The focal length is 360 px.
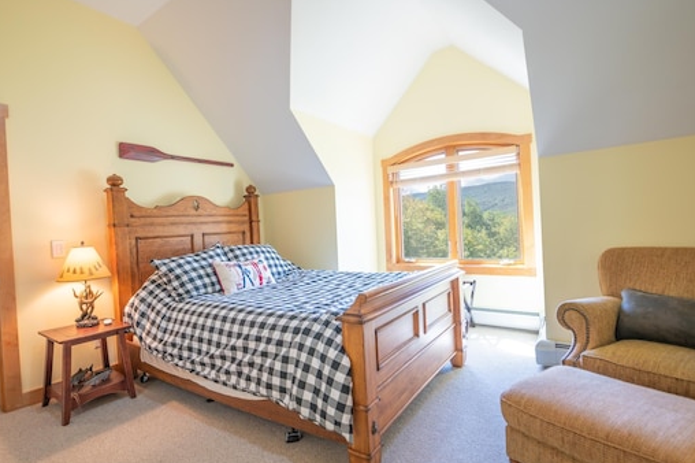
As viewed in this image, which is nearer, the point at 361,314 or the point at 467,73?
the point at 361,314

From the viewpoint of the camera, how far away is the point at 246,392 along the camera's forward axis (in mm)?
1976

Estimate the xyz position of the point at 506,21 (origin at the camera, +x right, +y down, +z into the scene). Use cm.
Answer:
(98, -132, 237)

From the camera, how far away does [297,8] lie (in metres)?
2.62

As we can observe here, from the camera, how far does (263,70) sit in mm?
3041

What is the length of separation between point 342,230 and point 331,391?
251cm

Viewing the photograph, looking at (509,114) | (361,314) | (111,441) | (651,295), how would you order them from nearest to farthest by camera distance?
1. (361,314)
2. (111,441)
3. (651,295)
4. (509,114)

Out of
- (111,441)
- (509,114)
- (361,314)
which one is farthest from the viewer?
(509,114)

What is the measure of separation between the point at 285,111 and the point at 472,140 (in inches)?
80.6

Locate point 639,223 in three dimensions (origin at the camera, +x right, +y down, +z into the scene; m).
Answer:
(1.99, -0.05, 2.68)

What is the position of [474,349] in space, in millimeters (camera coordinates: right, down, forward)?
(1113, 1071, 3331)

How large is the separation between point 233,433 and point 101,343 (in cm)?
146

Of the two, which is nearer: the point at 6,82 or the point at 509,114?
the point at 6,82

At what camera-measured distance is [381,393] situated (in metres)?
1.78

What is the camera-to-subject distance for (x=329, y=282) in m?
3.00

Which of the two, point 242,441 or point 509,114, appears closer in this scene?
point 242,441

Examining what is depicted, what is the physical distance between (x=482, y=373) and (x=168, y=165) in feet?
10.8

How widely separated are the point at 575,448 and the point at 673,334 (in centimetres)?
115

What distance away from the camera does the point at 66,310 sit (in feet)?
8.39

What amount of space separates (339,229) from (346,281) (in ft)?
3.55

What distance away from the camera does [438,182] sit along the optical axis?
431 centimetres

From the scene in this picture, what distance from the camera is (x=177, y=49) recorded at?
3.15 m

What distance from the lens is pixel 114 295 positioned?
2819mm
